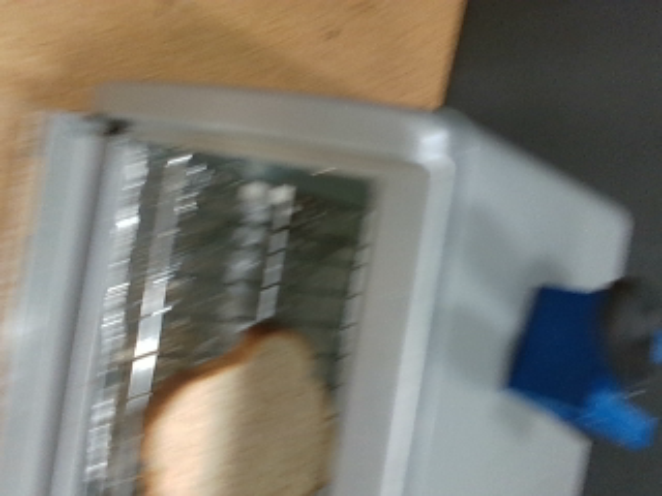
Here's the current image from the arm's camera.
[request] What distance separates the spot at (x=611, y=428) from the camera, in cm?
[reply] 24.2
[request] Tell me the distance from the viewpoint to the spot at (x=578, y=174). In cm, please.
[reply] 53.6
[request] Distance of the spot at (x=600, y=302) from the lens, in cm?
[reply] 17.7
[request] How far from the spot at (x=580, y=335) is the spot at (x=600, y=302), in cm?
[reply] 7.8
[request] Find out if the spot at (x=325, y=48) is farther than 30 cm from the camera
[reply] Yes.
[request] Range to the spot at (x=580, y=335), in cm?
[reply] 25.0
